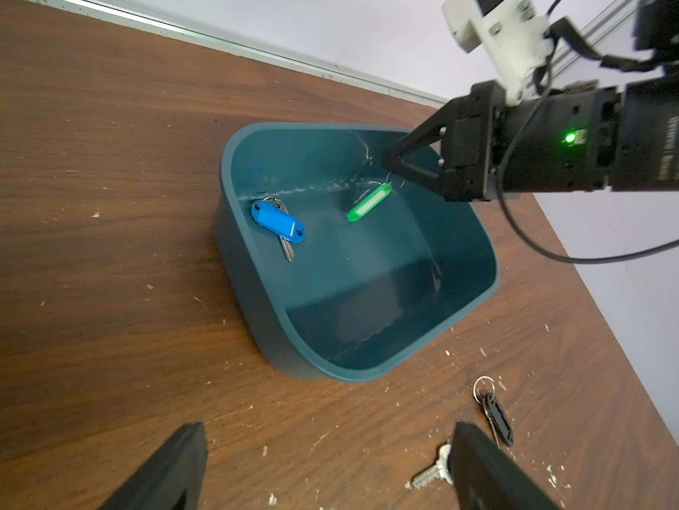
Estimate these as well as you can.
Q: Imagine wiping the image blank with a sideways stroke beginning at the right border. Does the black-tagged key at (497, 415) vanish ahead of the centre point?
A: yes
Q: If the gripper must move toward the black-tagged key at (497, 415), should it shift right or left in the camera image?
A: right
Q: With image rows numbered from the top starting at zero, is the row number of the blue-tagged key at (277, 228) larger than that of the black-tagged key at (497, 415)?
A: no
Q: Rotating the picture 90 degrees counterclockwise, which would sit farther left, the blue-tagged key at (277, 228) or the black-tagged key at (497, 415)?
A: the blue-tagged key
